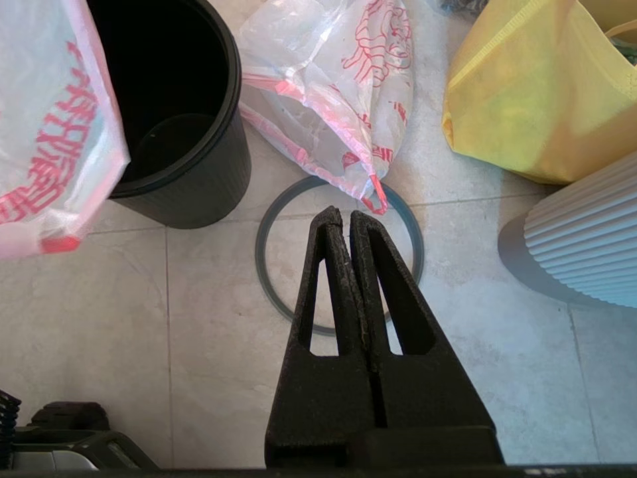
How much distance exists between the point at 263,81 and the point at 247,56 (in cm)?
7.3

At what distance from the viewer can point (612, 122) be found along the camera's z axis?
0.425 meters

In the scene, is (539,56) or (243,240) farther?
(243,240)

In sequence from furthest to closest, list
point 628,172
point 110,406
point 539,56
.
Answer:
point 110,406 → point 539,56 → point 628,172

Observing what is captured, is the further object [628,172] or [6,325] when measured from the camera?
[6,325]

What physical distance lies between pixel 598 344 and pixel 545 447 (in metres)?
0.172

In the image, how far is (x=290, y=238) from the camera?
671mm

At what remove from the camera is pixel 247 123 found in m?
0.704

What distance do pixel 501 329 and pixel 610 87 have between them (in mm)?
373

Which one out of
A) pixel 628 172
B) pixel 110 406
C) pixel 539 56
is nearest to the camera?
pixel 628 172

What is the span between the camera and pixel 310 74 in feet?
1.786

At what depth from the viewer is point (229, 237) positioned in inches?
26.28

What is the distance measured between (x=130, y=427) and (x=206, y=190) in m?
0.380

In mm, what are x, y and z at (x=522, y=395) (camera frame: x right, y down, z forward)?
(301, 231, 631)

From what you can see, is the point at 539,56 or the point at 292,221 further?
the point at 292,221

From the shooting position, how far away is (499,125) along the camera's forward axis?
1.908 ft

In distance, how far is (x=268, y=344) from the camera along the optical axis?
25.29 inches

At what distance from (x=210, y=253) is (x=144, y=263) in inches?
4.02

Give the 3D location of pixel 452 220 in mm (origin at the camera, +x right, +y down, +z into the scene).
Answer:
(210, -30, 674)

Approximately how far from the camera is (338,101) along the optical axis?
1.648 feet

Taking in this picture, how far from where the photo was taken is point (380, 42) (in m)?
0.606

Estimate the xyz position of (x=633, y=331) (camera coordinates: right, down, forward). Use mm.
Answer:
(476, 140, 647)

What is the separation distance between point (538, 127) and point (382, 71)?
0.723 ft
